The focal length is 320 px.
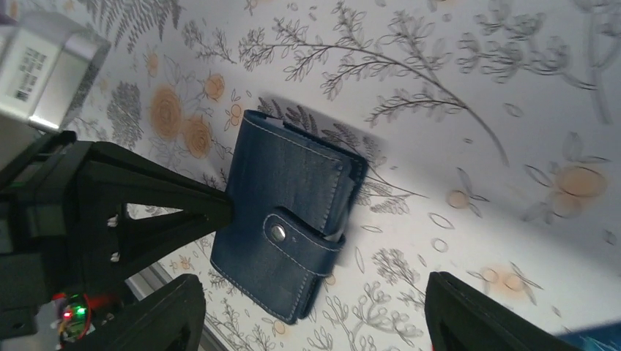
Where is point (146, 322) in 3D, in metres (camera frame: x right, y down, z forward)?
(-0.035, 0.031, 0.066)

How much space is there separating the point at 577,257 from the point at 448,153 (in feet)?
0.198

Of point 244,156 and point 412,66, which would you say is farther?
point 244,156

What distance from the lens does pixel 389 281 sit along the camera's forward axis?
15.8cm

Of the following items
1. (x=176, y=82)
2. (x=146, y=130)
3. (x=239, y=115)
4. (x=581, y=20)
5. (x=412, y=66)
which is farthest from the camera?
(x=146, y=130)

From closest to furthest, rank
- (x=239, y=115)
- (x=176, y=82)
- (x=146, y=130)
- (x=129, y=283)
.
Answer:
1. (x=239, y=115)
2. (x=176, y=82)
3. (x=146, y=130)
4. (x=129, y=283)

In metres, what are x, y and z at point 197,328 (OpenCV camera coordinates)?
(-0.034, 0.045, 0.092)

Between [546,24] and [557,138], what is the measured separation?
42mm

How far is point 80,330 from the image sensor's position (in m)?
0.307

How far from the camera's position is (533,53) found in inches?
4.64

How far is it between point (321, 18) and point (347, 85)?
39 mm

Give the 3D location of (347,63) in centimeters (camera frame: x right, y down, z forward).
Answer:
(1.8, -5.8, 15.8)

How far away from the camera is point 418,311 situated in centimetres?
15.1

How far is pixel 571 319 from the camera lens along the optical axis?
0.120m

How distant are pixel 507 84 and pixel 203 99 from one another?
180 mm

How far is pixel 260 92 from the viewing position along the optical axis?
0.621 feet

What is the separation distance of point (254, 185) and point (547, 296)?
14.4 centimetres

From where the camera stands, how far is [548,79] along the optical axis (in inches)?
4.58

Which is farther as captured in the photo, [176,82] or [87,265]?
[176,82]

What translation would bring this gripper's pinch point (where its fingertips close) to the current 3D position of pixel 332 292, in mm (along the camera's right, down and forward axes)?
(9, 31, 81)

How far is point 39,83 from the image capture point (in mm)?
117

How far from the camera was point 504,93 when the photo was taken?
0.124 meters

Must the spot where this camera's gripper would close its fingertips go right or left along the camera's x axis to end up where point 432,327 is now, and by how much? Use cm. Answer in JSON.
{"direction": "right", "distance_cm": 3.5}

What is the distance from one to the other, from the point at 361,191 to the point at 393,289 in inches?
2.03

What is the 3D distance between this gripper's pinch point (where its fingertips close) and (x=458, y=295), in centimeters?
3.9

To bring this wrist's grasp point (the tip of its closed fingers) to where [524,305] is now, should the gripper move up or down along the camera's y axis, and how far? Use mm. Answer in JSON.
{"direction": "down", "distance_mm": 18}

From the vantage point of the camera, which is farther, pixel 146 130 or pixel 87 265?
pixel 146 130
